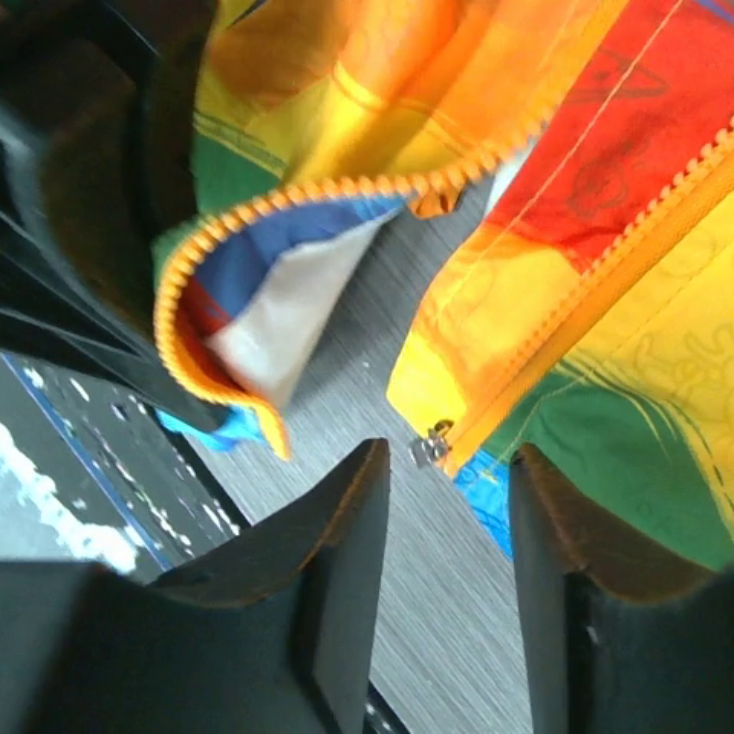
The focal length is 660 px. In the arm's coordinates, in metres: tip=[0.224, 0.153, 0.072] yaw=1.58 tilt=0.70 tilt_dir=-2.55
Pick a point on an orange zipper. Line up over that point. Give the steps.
Orange zipper: pixel (725, 161)
Spot straight below the gripper: (501, 406)
Gap right in the image ≈ 0.052 m
Gap up in the image ≈ 0.063 m
Image right, in the arm's axes = (cos(yaw), sin(yaw)) = (cos(1.58), sin(1.58)) = (-0.009, 1.000)
Image up, in the arm's axes = (-sin(yaw), cos(yaw)) = (-1.000, -0.009)
Move = gap right × image right + gap up × image up = 0.052 × (-0.009, 1.000) + 0.063 × (-1.000, -0.009) = (-0.063, 0.051) m
New position = tip + move = (0.224, 0.153) + (-0.063, 0.051) = (0.161, 0.204) m
Length of the move = √((-0.063)² + 0.051²) = 0.081 m
Lined up before the move (within 0.02 m)? 0.081 ≥ 0.02, so no
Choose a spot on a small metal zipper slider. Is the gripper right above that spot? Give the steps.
Small metal zipper slider: pixel (427, 450)
Spot straight below the gripper: (501, 406)
Gap right in the image ≈ -0.031 m
Gap up in the image ≈ -0.026 m
Image right, in the arm's axes = (cos(yaw), sin(yaw)) = (cos(1.58), sin(1.58)) = (-0.009, 1.000)
Image up, in the arm's axes = (-sin(yaw), cos(yaw)) = (-1.000, -0.009)
Move = gap right × image right + gap up × image up = -0.031 × (-0.009, 1.000) + (-0.026) × (-1.000, -0.009) = (0.026, -0.031) m
New position = tip + move = (0.224, 0.153) + (0.026, -0.031) = (0.250, 0.122) m
Length of the move = √(0.026² + (-0.031)²) = 0.040 m
Lined up (within 0.02 m)? 0.040 ≥ 0.02, so no
